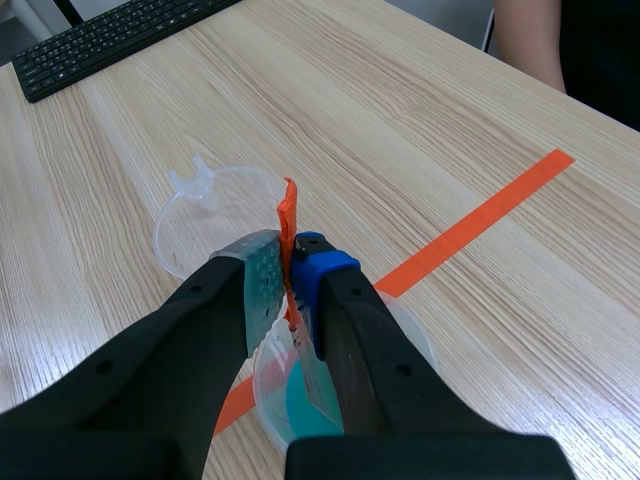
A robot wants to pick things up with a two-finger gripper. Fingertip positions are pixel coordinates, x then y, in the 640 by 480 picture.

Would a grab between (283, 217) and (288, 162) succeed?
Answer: No

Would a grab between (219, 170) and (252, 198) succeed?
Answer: Yes

